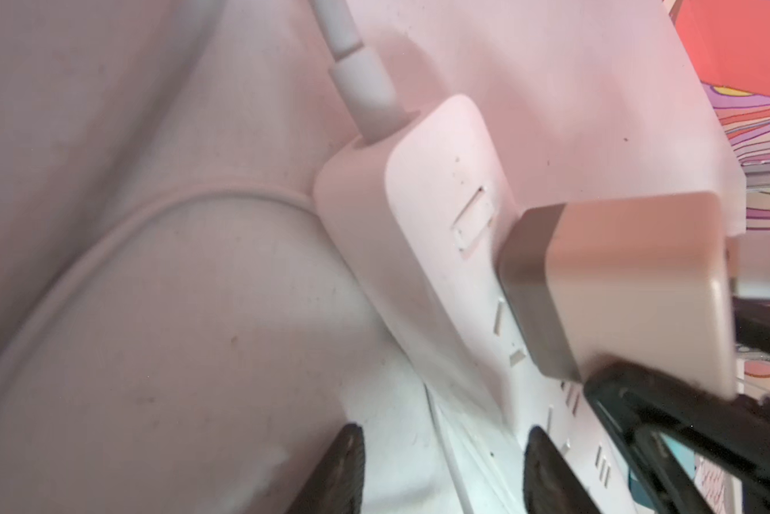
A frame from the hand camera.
(1) How far off are the gripper fingertips from the power strip at (419, 214)?
(A) 0.055 meters
(B) 0.025 meters
Solution: A
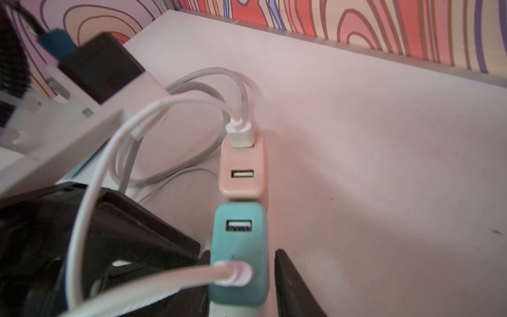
(2) How far off are the gripper fingertips from the teal USB charger at (240, 227)?
Solution: 0.022 meters.
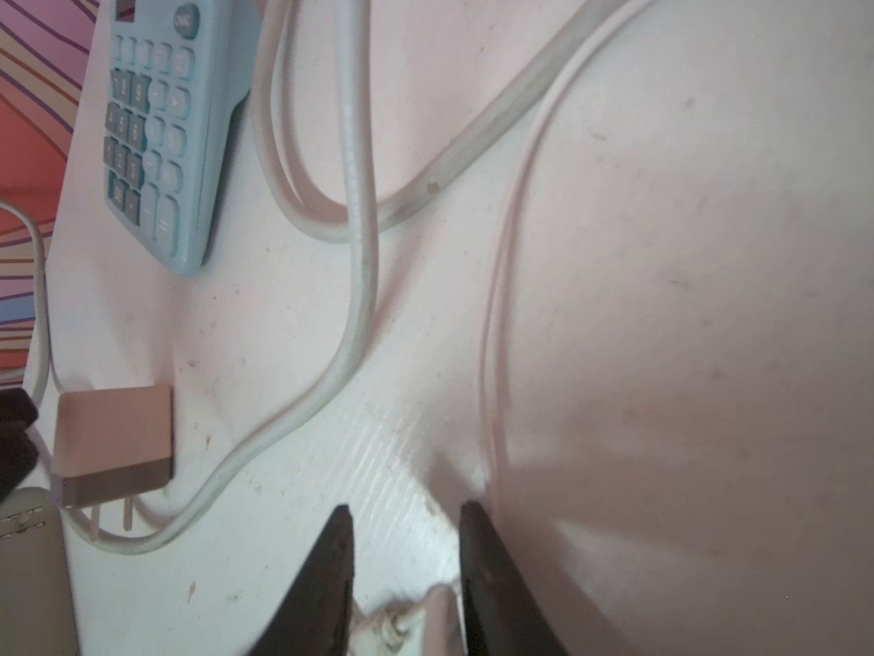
(3) How far off are the gripper fingertips from the blue calculator at (186, 16)?
(A) 0.186 meters
(B) 1.545 meters
(C) 0.377 meters
(D) 0.763 meters
Solution: A
